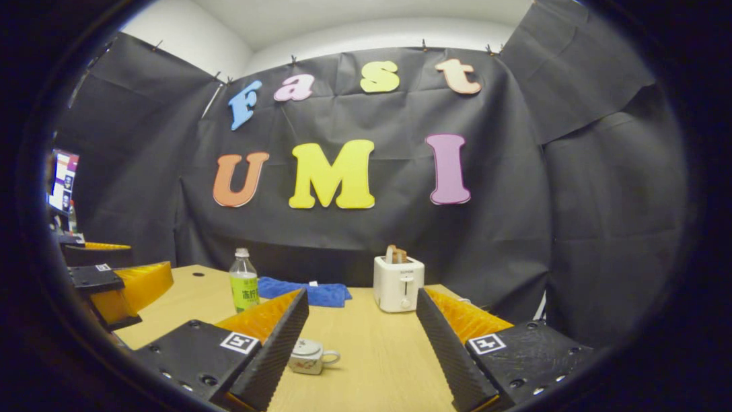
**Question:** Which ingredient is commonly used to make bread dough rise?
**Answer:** Yeast.

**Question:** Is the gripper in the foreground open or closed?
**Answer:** It is open.

**Question:** Now find how far the surface at (290, 145) is from the spot at (308, 356). Reply in plain English.
**Answer:** Roughly 92.3cm.

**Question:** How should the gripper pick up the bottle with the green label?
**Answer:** Grip its sides gently, keeping it upright.

**Question:** Say the depth of the spot at (308, 356). Reply in plain English.
**Answer:** 23.9cm, roughly.

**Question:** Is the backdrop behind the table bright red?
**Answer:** No, it is not.

